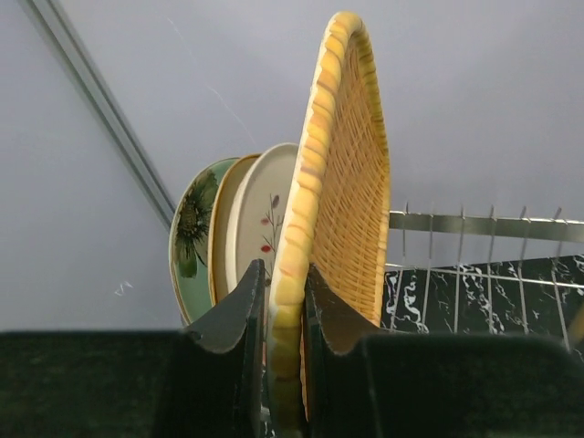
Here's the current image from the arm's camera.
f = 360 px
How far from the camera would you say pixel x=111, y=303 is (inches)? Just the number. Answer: 21.3
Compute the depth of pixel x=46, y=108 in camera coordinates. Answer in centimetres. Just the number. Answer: 46.3
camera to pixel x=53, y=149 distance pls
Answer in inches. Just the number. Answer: 18.4
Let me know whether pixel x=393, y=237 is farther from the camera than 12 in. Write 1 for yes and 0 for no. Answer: 1
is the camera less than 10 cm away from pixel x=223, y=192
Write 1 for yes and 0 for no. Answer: 0
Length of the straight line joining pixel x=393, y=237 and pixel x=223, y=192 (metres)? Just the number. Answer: 0.526
